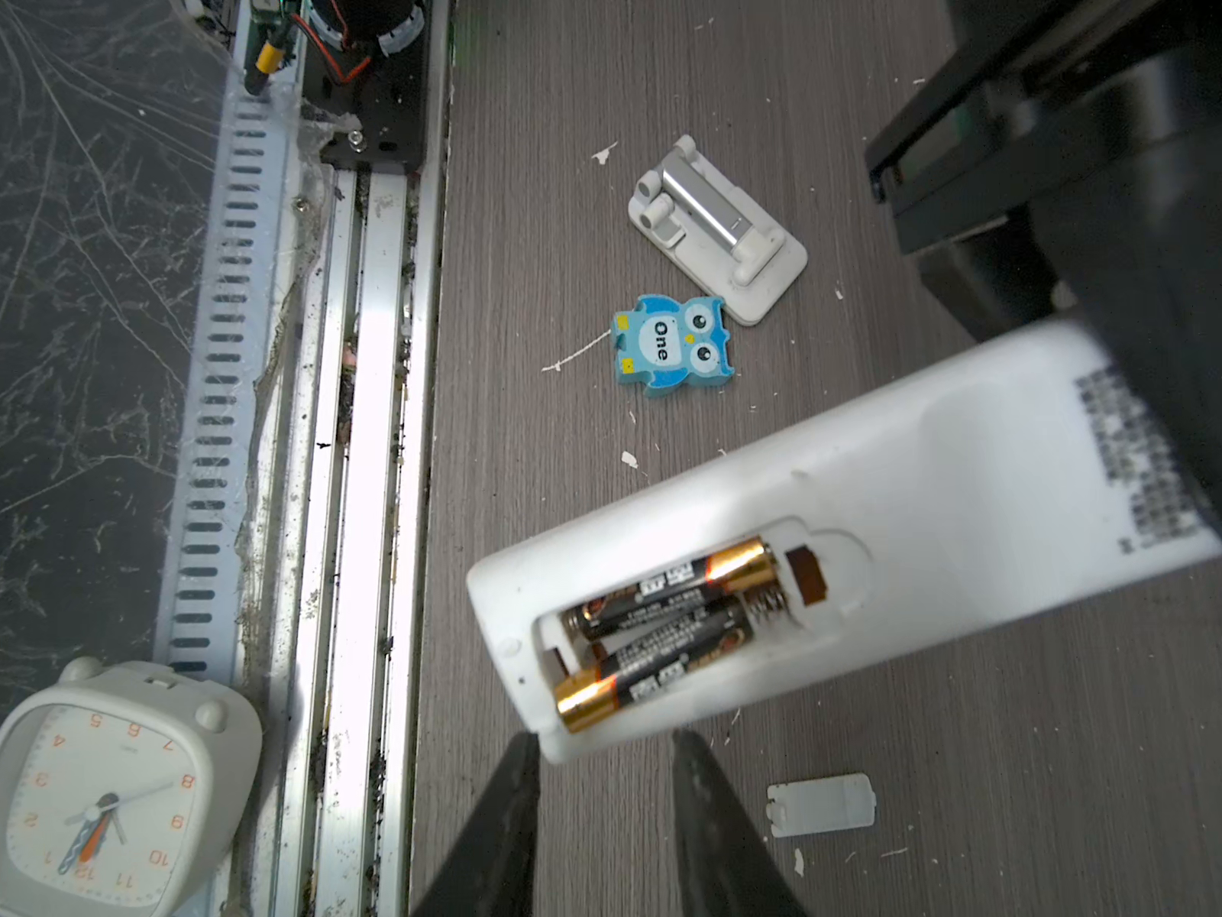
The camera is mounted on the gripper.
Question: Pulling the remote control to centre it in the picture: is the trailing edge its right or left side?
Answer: Right

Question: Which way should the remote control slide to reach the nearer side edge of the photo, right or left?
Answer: Right

